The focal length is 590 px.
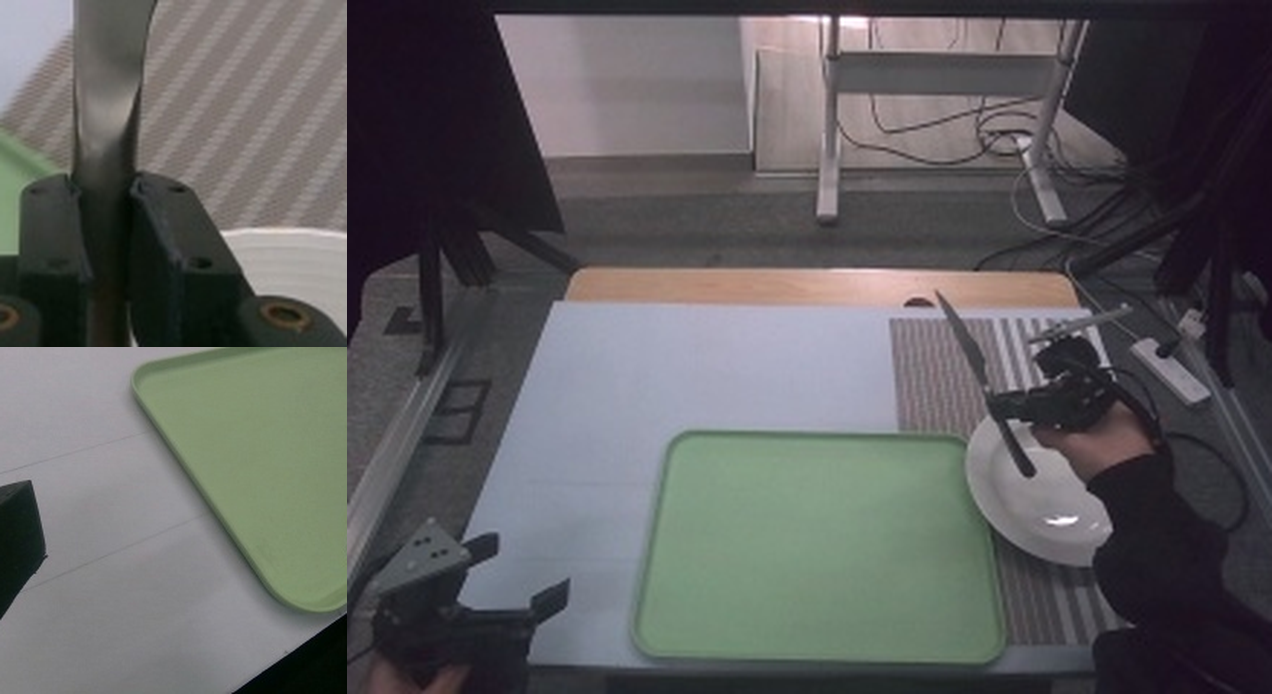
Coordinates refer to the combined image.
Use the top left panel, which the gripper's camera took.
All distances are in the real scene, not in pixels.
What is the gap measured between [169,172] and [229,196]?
2.3cm

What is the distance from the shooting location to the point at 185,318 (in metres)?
0.075

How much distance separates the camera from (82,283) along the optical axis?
73 millimetres

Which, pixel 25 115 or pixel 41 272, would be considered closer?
pixel 41 272

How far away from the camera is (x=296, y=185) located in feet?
0.733

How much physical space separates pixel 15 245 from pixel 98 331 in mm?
128

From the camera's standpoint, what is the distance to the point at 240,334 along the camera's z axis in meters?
0.072

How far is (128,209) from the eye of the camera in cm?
9.7

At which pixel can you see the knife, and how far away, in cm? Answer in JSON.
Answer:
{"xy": [123, 15], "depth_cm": 9.6}

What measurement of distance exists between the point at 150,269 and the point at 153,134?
14.8 cm

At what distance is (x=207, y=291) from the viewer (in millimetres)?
75

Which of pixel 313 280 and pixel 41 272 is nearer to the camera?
pixel 41 272

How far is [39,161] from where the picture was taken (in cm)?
21.4

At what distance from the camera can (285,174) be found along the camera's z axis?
225 millimetres

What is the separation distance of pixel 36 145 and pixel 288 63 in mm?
102

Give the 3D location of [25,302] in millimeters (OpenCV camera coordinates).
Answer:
(-18, 16, 71)

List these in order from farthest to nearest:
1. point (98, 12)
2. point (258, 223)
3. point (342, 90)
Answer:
point (342, 90) → point (258, 223) → point (98, 12)

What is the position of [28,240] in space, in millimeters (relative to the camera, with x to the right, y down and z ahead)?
(-20, 9, 79)
